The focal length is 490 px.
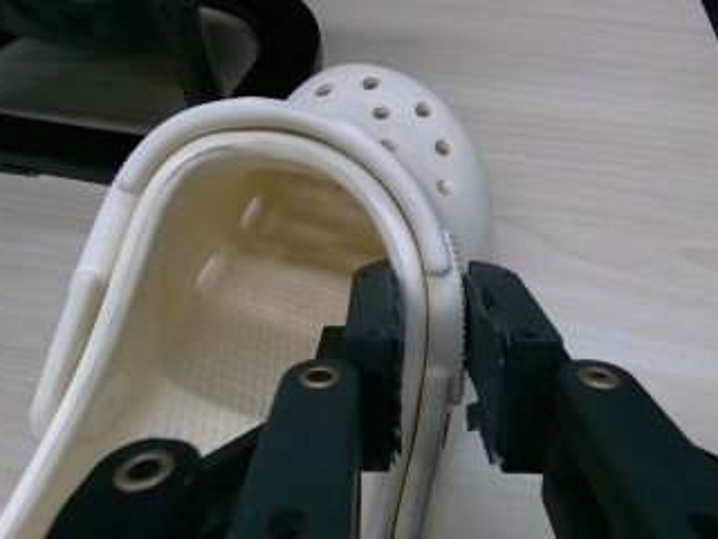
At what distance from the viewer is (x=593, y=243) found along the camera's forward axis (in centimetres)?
22.4

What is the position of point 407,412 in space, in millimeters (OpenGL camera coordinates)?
(10, -28, -94)

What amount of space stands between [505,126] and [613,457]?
0.255m

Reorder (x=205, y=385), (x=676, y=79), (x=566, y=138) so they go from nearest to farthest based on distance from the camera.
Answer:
(x=205, y=385)
(x=566, y=138)
(x=676, y=79)

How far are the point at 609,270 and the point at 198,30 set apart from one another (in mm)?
200

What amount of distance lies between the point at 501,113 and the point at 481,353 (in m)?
0.236

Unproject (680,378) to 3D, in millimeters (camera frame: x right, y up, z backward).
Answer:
(126, -43, -182)

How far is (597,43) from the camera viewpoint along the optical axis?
1.085 feet

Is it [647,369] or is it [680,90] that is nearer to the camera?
[647,369]

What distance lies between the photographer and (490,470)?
166 mm

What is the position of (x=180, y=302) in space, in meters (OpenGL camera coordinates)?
(-0.055, -0.010, -0.155)

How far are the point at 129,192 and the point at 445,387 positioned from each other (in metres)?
0.082

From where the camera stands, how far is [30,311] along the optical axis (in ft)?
0.714

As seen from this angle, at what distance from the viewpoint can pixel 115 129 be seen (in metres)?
0.292

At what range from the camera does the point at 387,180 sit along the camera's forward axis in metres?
0.099

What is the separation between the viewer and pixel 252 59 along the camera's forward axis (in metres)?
0.331

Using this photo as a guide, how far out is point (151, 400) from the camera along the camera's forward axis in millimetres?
153

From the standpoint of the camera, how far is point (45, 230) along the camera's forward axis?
24.5cm

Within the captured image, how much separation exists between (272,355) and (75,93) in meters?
0.245

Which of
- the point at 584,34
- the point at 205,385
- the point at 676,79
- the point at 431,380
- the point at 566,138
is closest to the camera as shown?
the point at 431,380

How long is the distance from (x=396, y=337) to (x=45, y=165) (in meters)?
0.260

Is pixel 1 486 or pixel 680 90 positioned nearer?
pixel 1 486

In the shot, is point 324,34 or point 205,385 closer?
point 205,385
